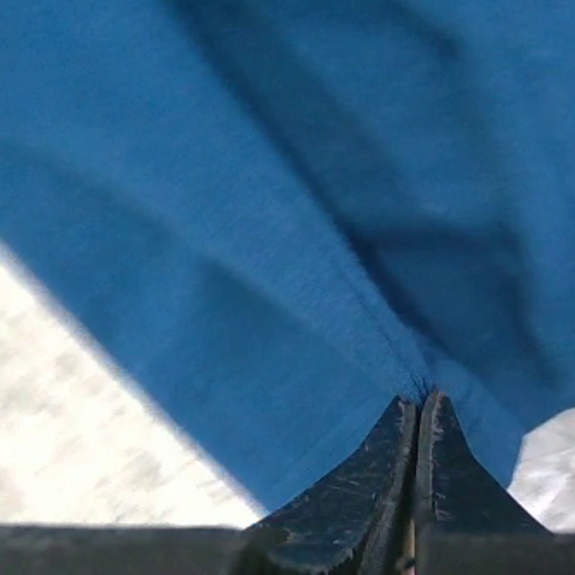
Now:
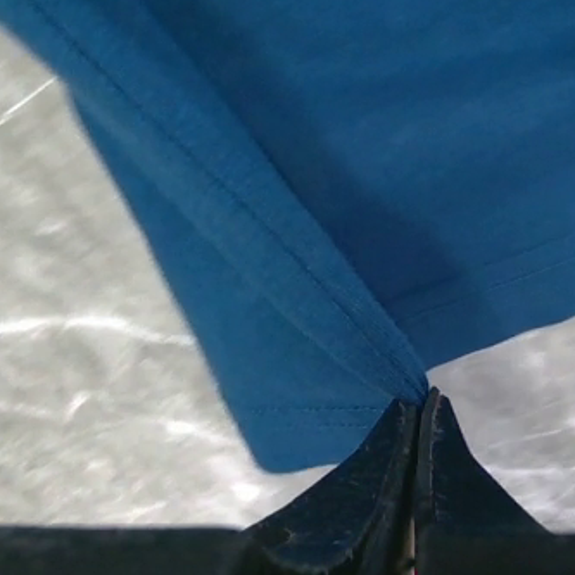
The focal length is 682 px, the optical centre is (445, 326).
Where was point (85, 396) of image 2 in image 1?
out of view
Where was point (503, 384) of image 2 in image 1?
hidden
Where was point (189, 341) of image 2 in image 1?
hidden
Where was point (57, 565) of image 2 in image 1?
on the gripper
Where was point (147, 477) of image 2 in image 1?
out of view
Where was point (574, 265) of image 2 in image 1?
hidden
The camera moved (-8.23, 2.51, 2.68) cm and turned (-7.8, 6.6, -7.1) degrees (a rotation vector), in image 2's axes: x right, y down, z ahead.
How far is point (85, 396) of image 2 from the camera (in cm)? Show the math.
In image 1: out of view, so can't triangulate
Depth by eye: about 19.5 cm
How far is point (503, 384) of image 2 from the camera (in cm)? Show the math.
In image 1: hidden, so can't triangulate
Depth by eye: about 21.0 cm
